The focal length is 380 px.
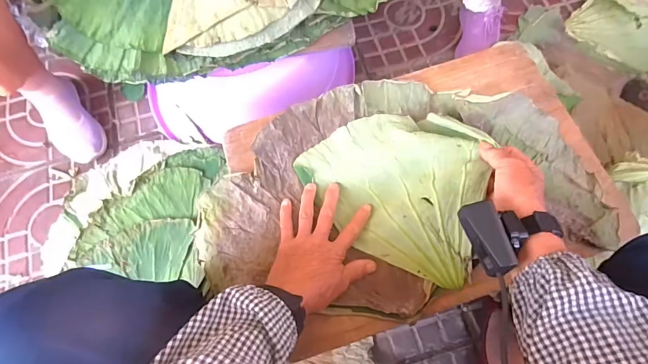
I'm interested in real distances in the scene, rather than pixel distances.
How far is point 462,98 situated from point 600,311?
31.0cm

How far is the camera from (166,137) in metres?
0.87

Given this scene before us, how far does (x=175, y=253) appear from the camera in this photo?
2.305ft

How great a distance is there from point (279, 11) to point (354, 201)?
0.33 m

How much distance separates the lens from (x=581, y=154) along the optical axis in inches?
20.70

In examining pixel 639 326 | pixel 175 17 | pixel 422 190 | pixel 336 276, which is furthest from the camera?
pixel 175 17

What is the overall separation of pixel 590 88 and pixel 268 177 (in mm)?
759

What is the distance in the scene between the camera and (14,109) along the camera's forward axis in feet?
3.04

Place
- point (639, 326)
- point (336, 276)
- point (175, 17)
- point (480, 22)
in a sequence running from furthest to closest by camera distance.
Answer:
1. point (480, 22)
2. point (175, 17)
3. point (336, 276)
4. point (639, 326)

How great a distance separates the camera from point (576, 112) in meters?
0.79

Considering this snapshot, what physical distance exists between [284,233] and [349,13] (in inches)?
16.88

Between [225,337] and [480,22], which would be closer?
[225,337]

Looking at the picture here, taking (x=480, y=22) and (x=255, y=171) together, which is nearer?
(x=255, y=171)

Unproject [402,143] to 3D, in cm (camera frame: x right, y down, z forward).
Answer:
(10.4, -5.1, 50.2)

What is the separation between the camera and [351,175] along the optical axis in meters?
0.52

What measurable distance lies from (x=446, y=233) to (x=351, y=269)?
123 mm

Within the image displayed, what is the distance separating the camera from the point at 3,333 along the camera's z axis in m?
0.29

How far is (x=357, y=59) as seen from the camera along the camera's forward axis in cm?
92.6

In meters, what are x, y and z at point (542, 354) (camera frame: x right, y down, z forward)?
(0.176, 0.139, 0.302)

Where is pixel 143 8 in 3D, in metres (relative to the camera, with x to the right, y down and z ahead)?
(-0.307, -0.294, 0.637)

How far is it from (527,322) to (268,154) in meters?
0.36

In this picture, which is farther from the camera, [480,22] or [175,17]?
[480,22]

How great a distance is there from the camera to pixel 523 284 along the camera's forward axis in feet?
1.12
